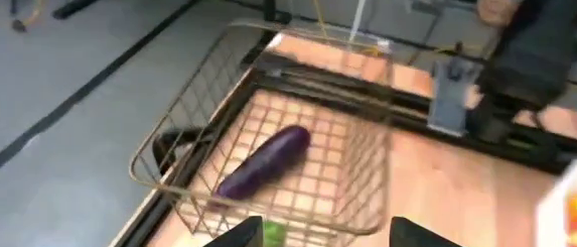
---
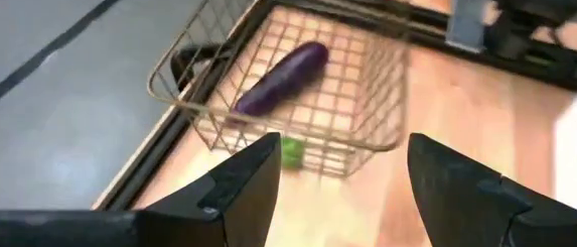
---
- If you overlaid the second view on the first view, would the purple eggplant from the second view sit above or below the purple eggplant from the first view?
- above
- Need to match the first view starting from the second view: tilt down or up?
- up
